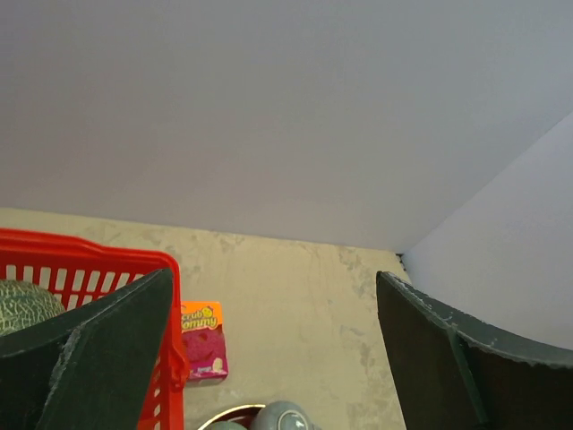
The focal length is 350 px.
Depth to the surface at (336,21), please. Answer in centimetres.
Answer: The depth is 52.1 cm.
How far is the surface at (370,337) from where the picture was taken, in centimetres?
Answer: 83.9 cm.
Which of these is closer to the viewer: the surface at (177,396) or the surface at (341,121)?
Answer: It's the surface at (177,396).
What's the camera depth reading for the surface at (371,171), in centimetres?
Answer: 80.4 cm.
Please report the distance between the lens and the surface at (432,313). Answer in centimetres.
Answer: Maybe 9.5 cm.
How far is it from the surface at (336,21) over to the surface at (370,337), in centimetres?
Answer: 67.5 cm
